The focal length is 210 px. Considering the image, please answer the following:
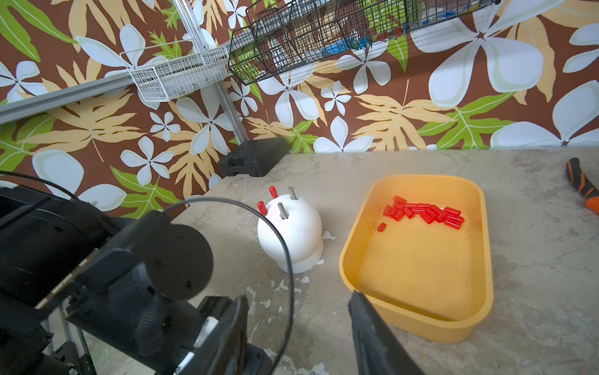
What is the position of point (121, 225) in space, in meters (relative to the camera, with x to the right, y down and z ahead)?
(-0.184, 0.037, 0.218)

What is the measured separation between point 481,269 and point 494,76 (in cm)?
41.2

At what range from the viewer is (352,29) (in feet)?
1.70

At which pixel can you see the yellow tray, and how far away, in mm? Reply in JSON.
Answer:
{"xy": [421, 328], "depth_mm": 227}

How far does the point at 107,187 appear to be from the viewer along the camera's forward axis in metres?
0.62

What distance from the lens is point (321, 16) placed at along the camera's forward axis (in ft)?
1.77

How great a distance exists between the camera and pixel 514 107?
17.69 inches

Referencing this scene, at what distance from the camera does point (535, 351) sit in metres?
0.21

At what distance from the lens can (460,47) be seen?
1.454 feet

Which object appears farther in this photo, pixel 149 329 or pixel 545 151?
pixel 545 151

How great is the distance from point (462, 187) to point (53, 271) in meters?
0.49

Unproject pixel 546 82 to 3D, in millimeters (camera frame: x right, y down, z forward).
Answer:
(482, -188, 407)

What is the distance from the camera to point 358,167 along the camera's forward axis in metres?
0.60

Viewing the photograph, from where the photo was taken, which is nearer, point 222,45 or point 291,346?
point 291,346

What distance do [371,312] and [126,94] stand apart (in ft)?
2.75

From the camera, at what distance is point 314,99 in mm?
691

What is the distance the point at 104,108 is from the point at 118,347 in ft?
2.18

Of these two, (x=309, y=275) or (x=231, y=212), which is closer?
(x=309, y=275)
